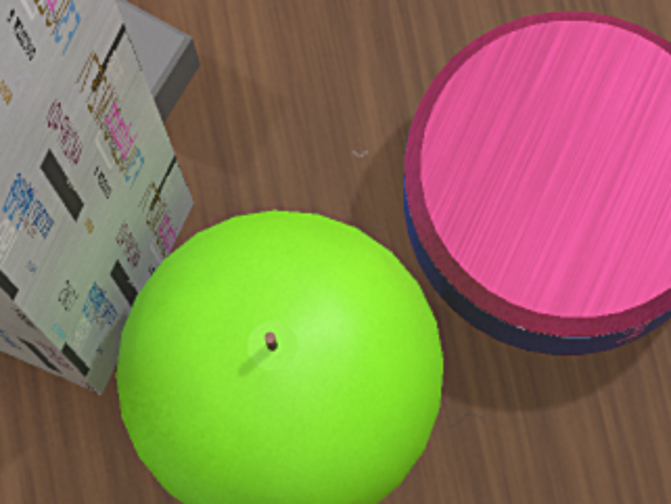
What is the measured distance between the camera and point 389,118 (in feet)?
1.690

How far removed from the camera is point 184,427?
43.3 centimetres

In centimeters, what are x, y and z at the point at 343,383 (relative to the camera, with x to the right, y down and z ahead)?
(0.2, 3.0, 42.9)

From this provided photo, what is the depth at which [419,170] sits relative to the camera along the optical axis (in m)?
0.476

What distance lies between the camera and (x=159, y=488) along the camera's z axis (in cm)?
49.4

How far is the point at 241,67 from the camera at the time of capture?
0.519 meters

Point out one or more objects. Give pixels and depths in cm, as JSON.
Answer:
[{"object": "can", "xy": [569, 182], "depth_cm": 47.4}]

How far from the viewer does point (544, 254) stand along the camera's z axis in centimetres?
47.0

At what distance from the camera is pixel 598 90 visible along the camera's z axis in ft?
1.571

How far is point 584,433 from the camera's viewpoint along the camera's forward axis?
0.494 m
